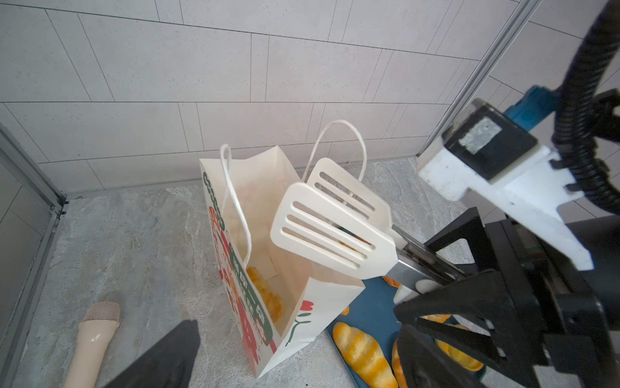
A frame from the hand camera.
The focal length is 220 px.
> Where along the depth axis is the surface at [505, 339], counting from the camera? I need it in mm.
122mm
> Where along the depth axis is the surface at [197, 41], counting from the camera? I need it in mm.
412mm
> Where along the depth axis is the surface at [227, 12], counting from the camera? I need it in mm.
398mm
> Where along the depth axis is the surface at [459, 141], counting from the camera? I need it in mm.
116mm
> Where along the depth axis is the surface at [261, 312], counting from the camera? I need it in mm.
210mm
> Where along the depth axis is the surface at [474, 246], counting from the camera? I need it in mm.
179mm
